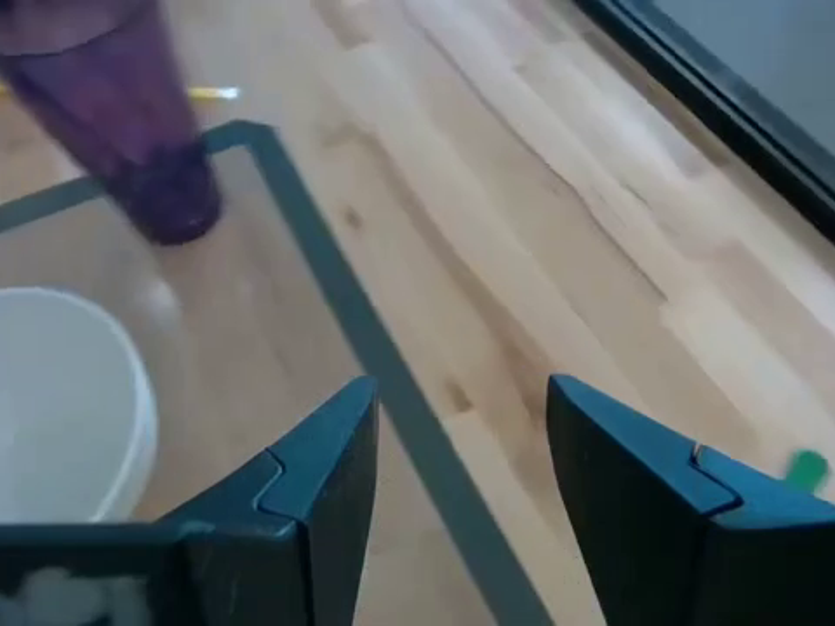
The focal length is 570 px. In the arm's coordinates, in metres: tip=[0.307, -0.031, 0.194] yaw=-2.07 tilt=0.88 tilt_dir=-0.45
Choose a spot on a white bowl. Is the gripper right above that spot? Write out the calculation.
White bowl: at (13, 416)
Going straight down, the gripper lands at: (466, 546)
Error right in the picture: about -0.242 m
Error up in the picture: about 0.061 m
Picture right, in the arm's axes = (cos(yaw), sin(yaw)) = (cos(-2.07), sin(-2.07)) = (-0.479, -0.878)
Picture up, in the arm's axes = (-sin(yaw), cos(yaw)) = (0.878, -0.479)
Move = error right * picture right + error up * picture up = -0.242 * (-0.479, -0.878) + 0.061 * (0.878, -0.479) = (0.169, 0.183) m
Target = tip + move = (0.307, -0.031) + (0.169, 0.183) = (0.476, 0.152) m
Length of the move = sqrt(0.169^2 + 0.183^2) = 0.249 m
Lined up (within 0.02 m)? 0.249 >= 0.02, so no
